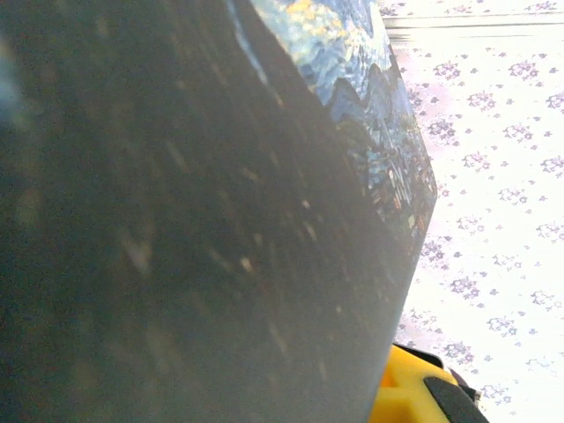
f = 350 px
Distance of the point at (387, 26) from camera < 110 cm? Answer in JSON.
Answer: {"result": true}
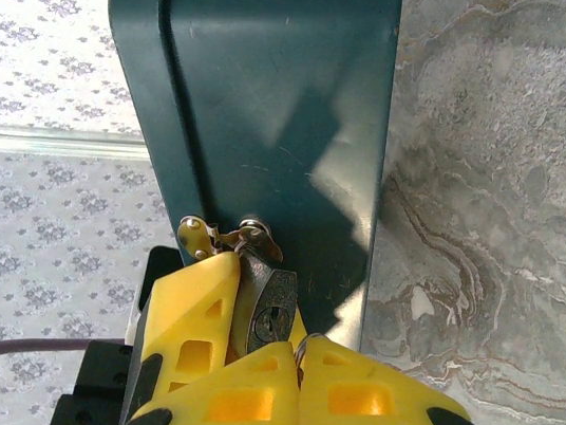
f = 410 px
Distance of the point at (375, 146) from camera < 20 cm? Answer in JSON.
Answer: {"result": true}
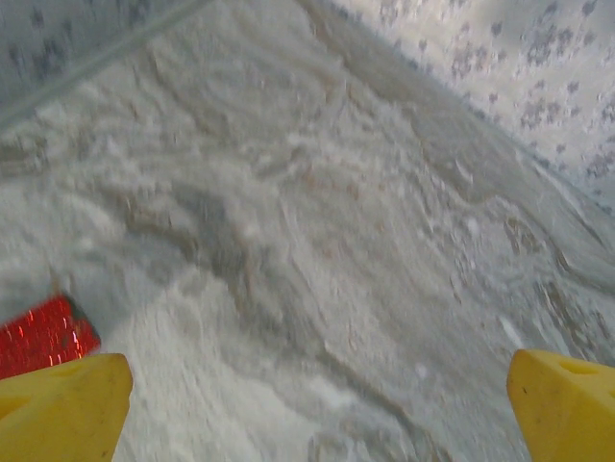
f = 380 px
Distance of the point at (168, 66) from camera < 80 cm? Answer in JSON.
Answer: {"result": true}
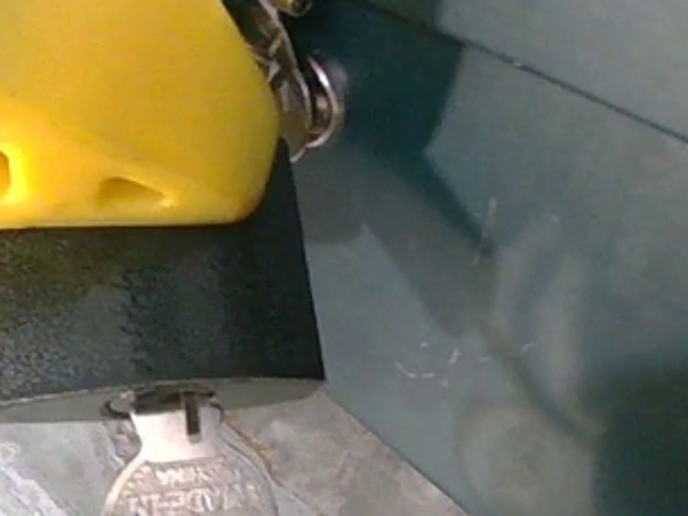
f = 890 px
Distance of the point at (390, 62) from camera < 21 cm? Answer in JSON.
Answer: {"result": true}
